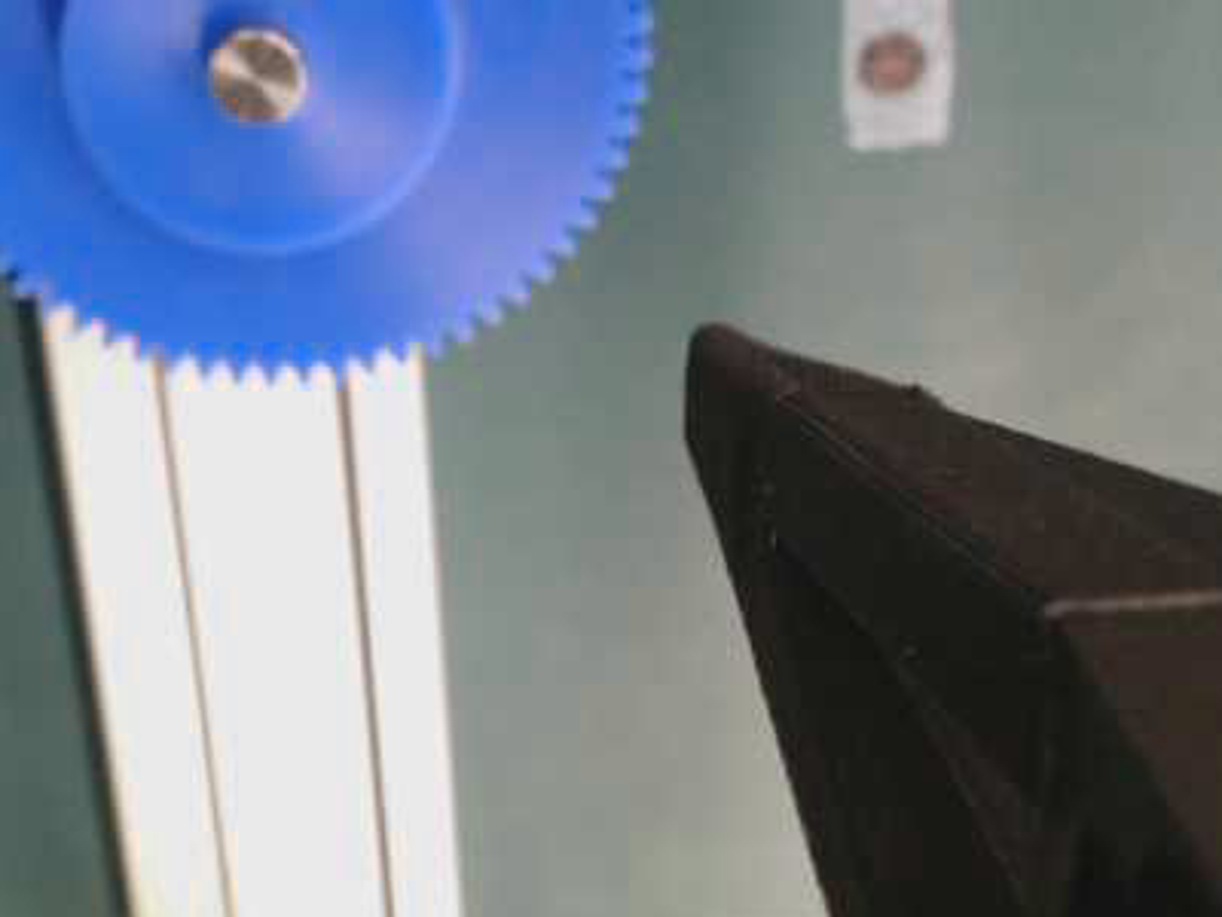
the shaft est. width:
12 mm
closest between the shaft and the aluminium rail:
the shaft
farther from viewpoint the small white tag vs the small gear:
the small white tag
dist the shaft seen at (x=258, y=68) to the small gear seen at (x=267, y=10):
8 mm
